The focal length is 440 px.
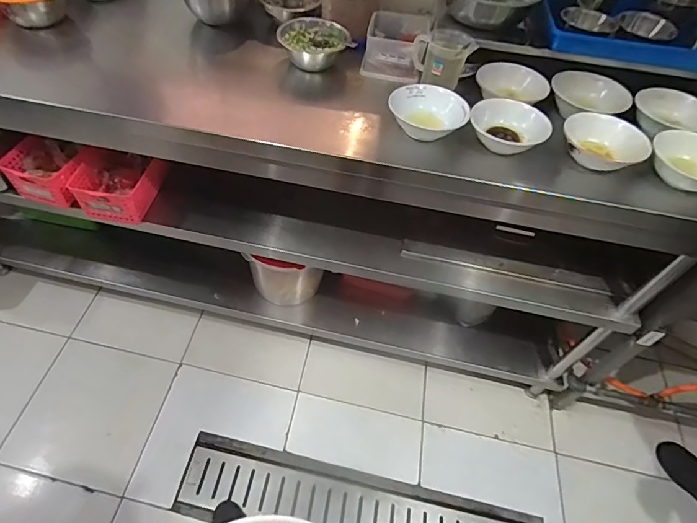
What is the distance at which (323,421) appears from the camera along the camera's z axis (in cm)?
139.3

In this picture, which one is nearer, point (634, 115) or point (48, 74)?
point (634, 115)

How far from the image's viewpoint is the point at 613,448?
149.9 cm

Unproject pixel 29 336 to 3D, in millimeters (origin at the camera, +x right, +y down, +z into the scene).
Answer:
(-1159, 271, 1497)

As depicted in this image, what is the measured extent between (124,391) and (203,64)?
42.54 inches

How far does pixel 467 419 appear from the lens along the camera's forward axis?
1482 mm

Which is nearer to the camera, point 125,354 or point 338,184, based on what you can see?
point 338,184

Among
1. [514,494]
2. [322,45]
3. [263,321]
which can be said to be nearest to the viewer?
[322,45]

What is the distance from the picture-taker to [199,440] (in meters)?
1.321

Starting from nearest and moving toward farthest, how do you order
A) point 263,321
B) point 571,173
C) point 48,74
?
point 571,173 < point 48,74 < point 263,321

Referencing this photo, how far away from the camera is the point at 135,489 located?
1.254m

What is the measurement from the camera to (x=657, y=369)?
1.670 meters

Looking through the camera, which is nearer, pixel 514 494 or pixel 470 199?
pixel 470 199

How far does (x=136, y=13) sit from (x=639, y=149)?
1390 millimetres

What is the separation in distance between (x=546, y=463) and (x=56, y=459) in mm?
1529

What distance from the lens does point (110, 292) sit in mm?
1576

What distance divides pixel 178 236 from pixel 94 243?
713 mm

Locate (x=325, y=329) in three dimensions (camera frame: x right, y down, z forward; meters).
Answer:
(-0.087, 0.233, 1.511)

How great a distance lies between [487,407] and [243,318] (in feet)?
2.899

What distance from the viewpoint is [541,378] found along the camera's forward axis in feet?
4.716

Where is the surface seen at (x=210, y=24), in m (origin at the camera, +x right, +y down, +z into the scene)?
(-0.376, -0.642, 1.136)

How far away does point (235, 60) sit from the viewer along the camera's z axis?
46.36 inches

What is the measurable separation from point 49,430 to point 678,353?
6.908 ft
